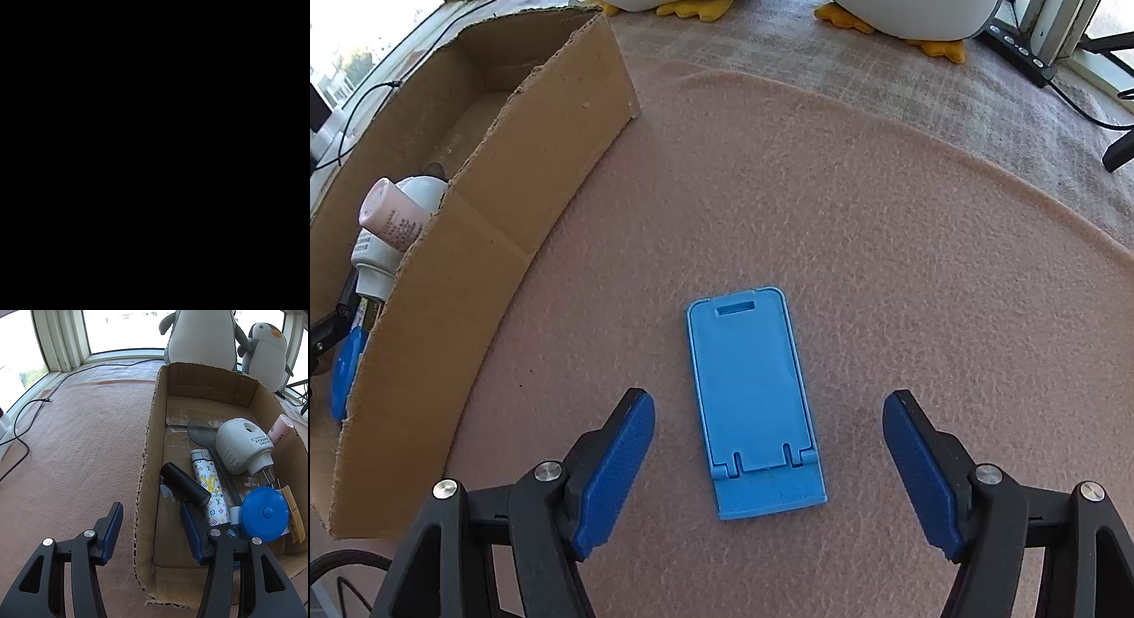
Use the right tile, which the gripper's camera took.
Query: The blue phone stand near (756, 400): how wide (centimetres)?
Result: 3.6 cm
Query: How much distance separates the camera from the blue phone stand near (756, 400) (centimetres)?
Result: 12.6 cm
